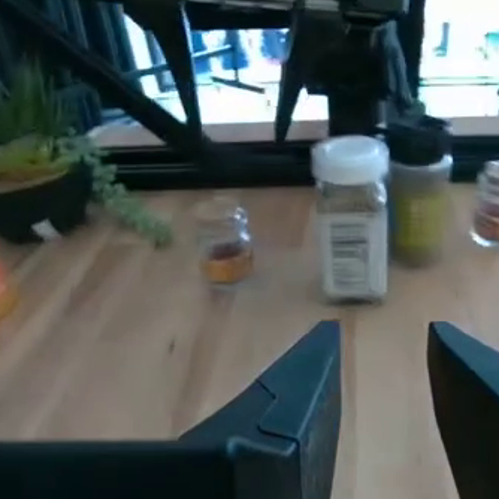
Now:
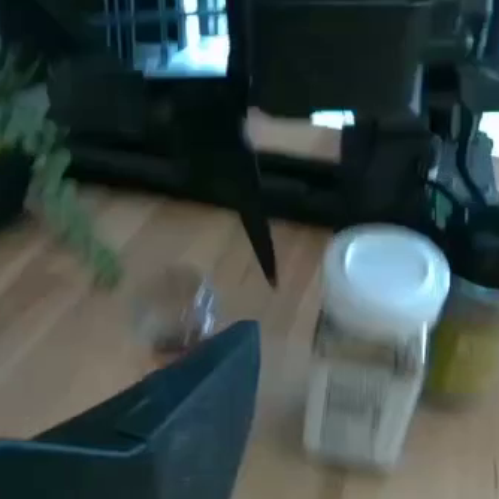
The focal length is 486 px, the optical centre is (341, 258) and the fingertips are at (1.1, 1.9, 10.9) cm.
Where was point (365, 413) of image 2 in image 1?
[357, 253]
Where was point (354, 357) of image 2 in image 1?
[342, 210]
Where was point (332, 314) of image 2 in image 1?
[323, 181]
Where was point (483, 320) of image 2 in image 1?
[423, 187]
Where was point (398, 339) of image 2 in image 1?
[364, 187]
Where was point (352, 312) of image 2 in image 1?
[334, 175]
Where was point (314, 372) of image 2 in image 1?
[320, 226]
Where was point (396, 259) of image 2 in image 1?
[355, 144]
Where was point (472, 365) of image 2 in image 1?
[424, 223]
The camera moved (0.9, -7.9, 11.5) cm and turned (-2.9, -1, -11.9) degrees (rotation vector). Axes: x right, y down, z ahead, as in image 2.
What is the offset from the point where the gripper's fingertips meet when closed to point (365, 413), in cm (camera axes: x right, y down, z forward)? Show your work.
Match in image 1: (357, 253)
Lens distortion: small
Without the rotation = (357, 253) rotated by (2.9, 1, 11.9) degrees = (369, 233)
Parallax in y = 233 - 413 = -180 px
Pixels from centre = 233 - 258 = -25 px
Depth = (focal length · move down - pixels from centre · move ahead) / parallax = (486 · (-7.9) - (-25) · 11.5) / (-180) = (-3839.4 - (-287.5)) / (-180) = -3551.9 / (-180) = 19.7 cm
Right of the camera = (x - centre x) · depth / focal length = (365 - 341) · 19.7 / 486 = 1.0 cm
Down from the camera = (y - centre y) · depth / focal length = (413 - 258) · 19.7 / 486 = 6.3 cm
Offset = (right, down, depth) - fingertips = (1.0, 6.3, 19.7) - (1.1, 1.9, 10.9) = (-0.1, 4.4, 8.8) cm
Between the fingers? no
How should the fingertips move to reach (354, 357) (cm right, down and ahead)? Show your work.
Match in image 1: (342, 210)
Lens distortion: small
Without the rotation = (342, 210) rotated by (2.9, 1, 11.9) degrees = (363, 187)
Parallax in y = 187 - 357 = -170 px
Pixels from centre = 187 - 258 = -71 px
Depth = (focal length · move down - pixels from centre · move ahead) / parallax = (486 · (-7.9) - (-71) · 11.5) / (-170) = (-3839.4 - (-816.5)) / (-170) = -3022.9 / (-170) = 17.8 cm
Right of the camera = (x - centre x) · depth / focal length = (354 - 341) · 17.8 / 486 = 0.5 cm
Down from the camera = (y - centre y) · depth / focal length = (357 - 258) · 17.8 / 486 = 3.6 cm
Offset = (right, down, depth) - fingertips = (0.5, 3.6, 17.8) - (1.1, 1.9, 10.9) = (-0.6, 1.7, 6.9) cm
Between the fingers? no
